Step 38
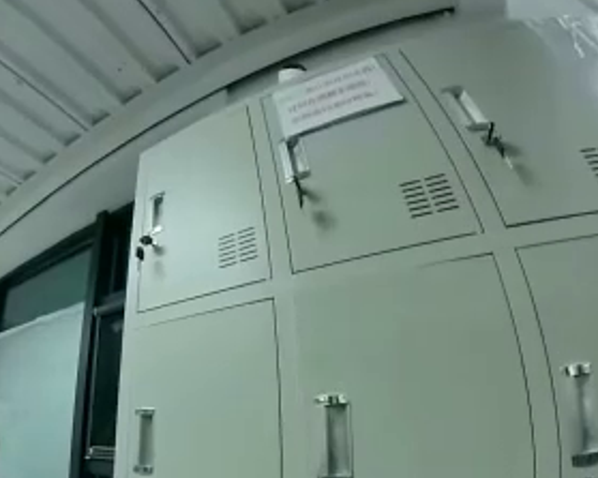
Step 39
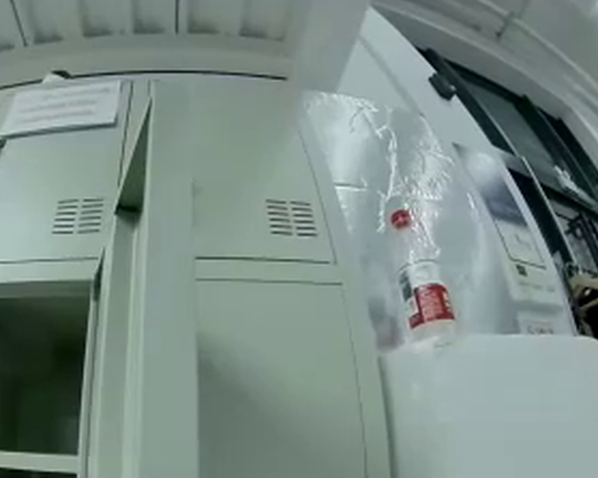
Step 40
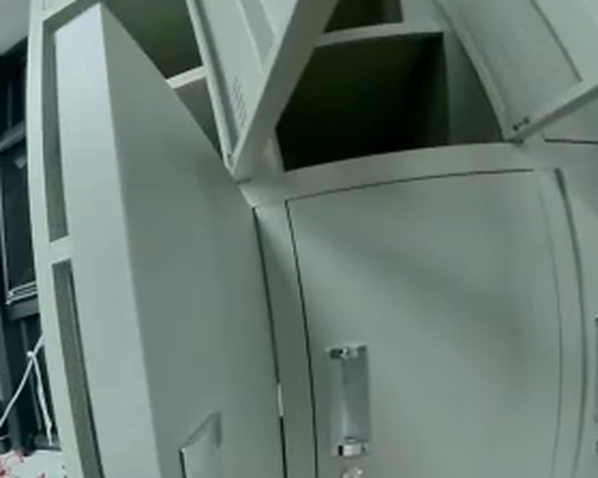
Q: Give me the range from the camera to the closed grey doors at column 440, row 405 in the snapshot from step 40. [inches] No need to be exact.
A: 11 in
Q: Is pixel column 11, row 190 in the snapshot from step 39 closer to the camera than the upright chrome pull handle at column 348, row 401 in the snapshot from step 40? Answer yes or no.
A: no
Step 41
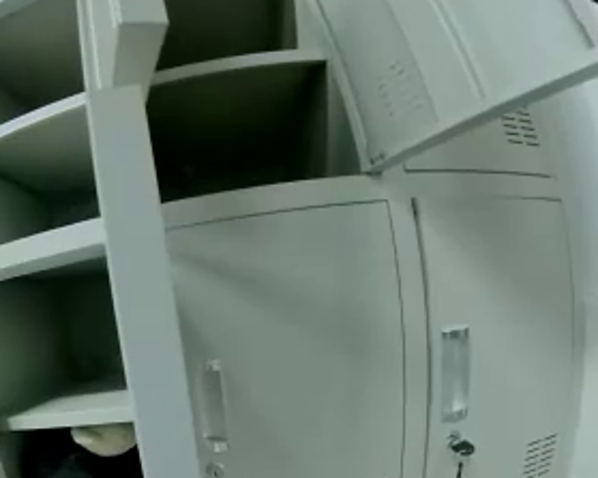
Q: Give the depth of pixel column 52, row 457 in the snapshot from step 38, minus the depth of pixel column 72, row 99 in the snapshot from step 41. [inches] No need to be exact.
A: 29 in
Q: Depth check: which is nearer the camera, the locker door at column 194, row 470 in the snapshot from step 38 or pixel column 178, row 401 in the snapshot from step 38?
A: the locker door at column 194, row 470 in the snapshot from step 38
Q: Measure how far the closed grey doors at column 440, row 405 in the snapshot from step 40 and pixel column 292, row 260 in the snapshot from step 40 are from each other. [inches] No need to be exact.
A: 8 in
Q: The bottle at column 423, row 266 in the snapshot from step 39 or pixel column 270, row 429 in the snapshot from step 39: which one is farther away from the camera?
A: the bottle at column 423, row 266 in the snapshot from step 39
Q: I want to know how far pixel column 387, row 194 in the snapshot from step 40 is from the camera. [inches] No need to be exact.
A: 13 in
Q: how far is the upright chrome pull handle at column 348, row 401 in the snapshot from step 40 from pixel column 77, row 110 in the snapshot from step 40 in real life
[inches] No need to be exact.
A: 12 in
